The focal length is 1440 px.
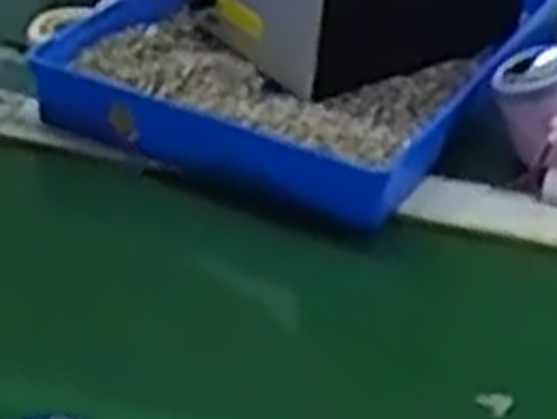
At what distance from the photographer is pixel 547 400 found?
0.69m

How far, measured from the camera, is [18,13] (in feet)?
3.22

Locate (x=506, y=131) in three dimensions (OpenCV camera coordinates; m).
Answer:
(0.135, -0.046, 0.849)

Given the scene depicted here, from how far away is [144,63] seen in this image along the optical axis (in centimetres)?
89.4

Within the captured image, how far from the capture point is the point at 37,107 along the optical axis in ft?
2.79

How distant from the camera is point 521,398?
0.68 m

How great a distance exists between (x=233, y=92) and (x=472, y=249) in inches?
8.09

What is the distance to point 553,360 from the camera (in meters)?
0.69

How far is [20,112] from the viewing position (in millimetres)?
848

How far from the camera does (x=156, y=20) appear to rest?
90.5 cm

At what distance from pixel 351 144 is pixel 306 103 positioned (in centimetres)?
5.9

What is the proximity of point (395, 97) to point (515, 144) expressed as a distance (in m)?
0.08

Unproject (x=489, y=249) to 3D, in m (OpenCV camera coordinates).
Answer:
(0.107, 0.020, 0.729)

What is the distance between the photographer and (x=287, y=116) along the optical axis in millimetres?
844

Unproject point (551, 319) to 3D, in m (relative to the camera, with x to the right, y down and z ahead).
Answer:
(0.135, 0.055, 0.709)
